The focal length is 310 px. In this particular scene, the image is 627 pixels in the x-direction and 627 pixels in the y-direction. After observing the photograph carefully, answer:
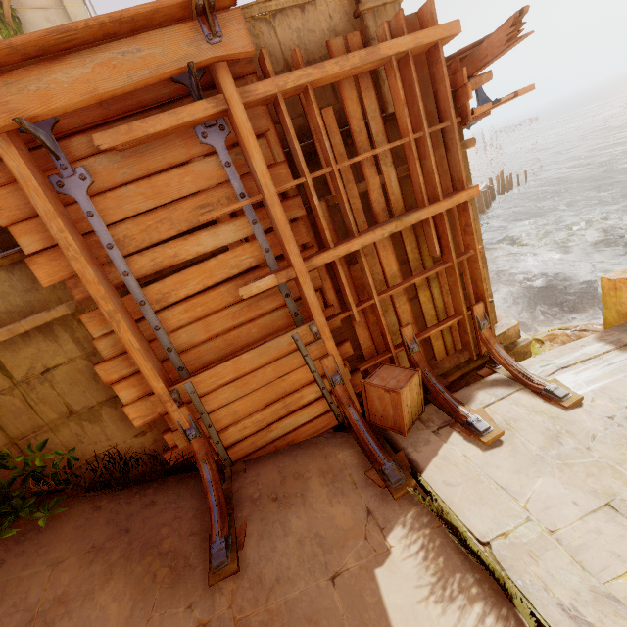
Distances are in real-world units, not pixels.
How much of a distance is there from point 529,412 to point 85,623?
507 centimetres

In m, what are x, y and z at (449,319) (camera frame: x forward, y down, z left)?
(4.83, 0.10, -2.09)

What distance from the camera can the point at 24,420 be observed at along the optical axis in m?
3.63

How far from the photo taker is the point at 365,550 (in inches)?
113

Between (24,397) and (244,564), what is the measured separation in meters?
3.06

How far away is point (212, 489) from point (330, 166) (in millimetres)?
3944

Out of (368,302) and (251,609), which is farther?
(368,302)

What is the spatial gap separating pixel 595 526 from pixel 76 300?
5.32 metres

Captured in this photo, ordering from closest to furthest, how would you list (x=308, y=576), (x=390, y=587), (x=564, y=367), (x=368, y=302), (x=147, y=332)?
(x=390, y=587), (x=308, y=576), (x=147, y=332), (x=368, y=302), (x=564, y=367)

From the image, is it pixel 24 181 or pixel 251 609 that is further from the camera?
pixel 24 181

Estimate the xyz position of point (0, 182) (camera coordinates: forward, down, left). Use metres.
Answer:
(2.97, -1.24, 2.97)

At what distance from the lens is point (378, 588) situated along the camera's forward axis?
254 cm

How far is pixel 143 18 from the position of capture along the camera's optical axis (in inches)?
102

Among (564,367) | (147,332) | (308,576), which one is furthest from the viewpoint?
(564,367)

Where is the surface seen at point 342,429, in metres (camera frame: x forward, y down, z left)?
(4.36, 1.62, -0.40)

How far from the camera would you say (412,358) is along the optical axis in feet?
15.0

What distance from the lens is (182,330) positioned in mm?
3768

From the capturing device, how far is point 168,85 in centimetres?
317

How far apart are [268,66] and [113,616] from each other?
5.35m

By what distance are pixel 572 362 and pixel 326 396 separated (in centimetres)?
376

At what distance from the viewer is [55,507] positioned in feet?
12.1

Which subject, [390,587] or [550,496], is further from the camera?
[550,496]

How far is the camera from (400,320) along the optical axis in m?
4.71
